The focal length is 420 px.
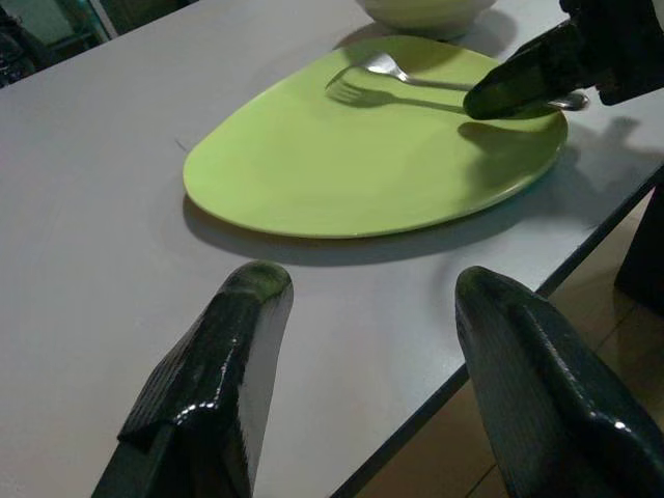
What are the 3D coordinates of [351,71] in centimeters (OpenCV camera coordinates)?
(1.0, -13.7, 33.0)

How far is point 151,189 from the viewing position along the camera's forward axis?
0.276 m

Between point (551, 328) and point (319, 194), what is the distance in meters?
0.176

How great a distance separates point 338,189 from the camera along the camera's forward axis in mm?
234

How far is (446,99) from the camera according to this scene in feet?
0.926

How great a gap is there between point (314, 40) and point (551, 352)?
0.401m

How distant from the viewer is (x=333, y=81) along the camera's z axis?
1.071ft

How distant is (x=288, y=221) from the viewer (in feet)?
0.715

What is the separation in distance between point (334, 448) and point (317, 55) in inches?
13.11

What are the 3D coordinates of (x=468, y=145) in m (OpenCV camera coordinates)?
(0.074, -0.057, 0.241)

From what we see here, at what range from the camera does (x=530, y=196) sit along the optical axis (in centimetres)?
20.6

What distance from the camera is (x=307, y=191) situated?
0.775ft

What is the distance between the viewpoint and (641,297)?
0.819m

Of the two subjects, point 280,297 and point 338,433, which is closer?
point 280,297

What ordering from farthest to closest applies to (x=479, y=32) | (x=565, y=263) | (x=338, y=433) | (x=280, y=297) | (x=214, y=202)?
(x=479, y=32) > (x=214, y=202) > (x=565, y=263) > (x=338, y=433) > (x=280, y=297)

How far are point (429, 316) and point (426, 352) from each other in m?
0.016

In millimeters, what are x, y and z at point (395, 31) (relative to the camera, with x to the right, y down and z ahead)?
(50, -186, 366)

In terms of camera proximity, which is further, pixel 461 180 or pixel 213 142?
pixel 213 142

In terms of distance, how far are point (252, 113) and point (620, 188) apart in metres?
0.236

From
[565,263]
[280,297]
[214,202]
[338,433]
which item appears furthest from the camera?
[214,202]

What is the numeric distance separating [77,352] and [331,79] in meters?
0.250

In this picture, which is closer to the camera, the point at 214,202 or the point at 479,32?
the point at 214,202

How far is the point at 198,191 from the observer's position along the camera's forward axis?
247 mm
